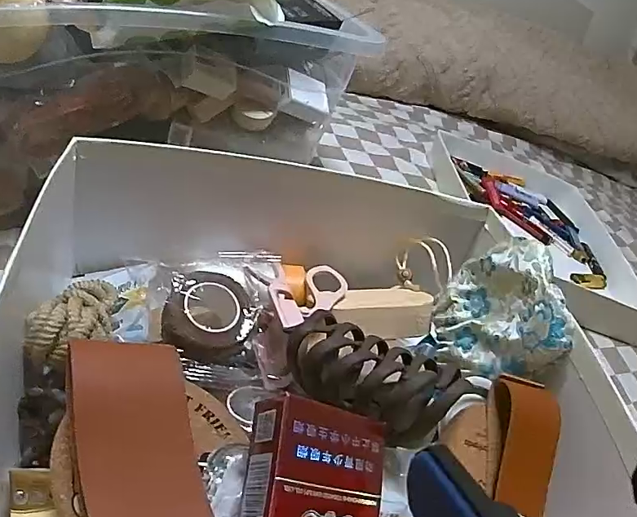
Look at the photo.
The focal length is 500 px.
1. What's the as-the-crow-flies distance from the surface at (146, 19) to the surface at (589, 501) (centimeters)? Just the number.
39.5
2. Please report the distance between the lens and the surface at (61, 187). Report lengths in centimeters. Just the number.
25.7
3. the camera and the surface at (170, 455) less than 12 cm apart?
no
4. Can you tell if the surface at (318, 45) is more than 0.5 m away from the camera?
no
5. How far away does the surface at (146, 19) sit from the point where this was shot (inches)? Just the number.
11.3
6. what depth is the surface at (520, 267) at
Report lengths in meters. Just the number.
0.294
